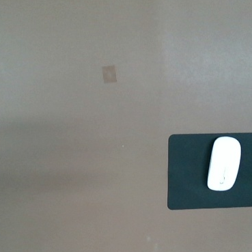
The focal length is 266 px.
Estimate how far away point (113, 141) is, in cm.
52.0
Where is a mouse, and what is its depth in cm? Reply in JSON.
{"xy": [223, 163], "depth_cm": 52.6}
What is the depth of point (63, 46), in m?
0.469
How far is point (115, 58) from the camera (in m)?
0.479
